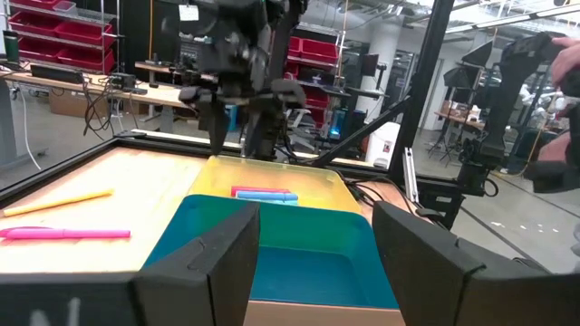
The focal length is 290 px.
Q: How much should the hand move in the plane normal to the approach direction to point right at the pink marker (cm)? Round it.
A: 33 left / 15 down
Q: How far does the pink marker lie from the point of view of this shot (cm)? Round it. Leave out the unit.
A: 36
